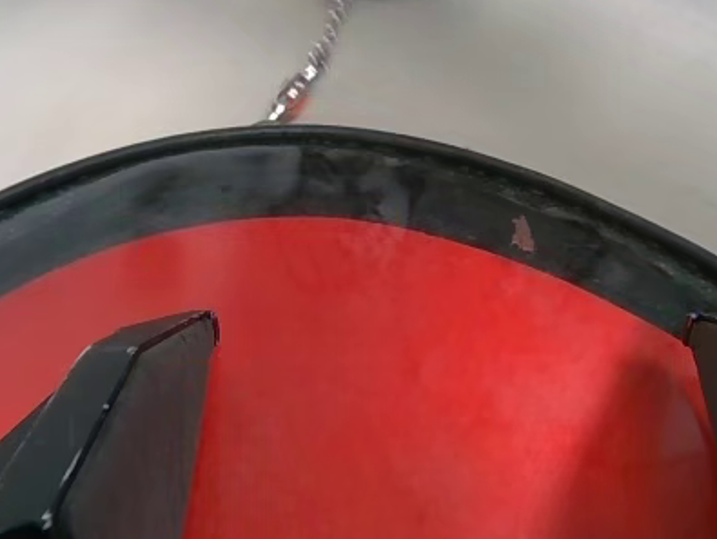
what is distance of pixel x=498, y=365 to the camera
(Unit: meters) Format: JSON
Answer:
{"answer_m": 0.110}
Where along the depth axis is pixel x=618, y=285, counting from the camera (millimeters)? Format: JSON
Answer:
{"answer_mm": 117}
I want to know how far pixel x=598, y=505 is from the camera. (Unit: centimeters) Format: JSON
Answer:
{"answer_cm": 9.7}
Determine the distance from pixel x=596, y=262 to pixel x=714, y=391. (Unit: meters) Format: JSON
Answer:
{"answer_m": 0.030}
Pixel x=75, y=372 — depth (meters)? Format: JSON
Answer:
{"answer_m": 0.076}
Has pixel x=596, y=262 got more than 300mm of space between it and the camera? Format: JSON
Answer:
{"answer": false}
